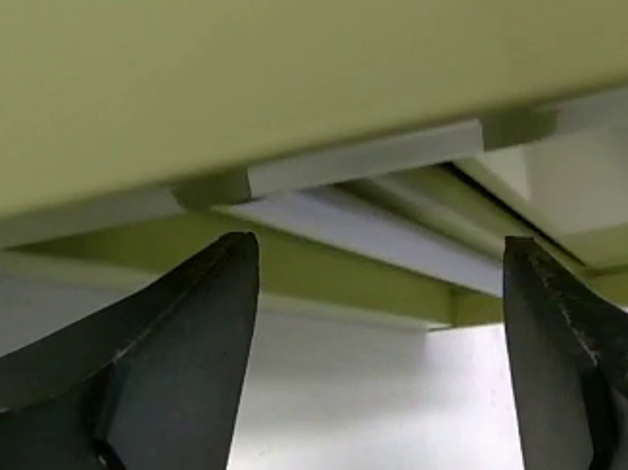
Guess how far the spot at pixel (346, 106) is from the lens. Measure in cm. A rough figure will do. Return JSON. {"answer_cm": 9}
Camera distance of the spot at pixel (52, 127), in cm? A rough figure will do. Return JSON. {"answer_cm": 11}
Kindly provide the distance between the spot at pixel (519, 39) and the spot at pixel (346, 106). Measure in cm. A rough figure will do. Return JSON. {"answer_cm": 2}
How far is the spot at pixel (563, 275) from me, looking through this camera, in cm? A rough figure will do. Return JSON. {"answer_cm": 11}
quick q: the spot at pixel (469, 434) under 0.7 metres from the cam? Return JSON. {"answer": true}
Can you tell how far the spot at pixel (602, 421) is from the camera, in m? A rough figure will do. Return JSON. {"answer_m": 0.07}
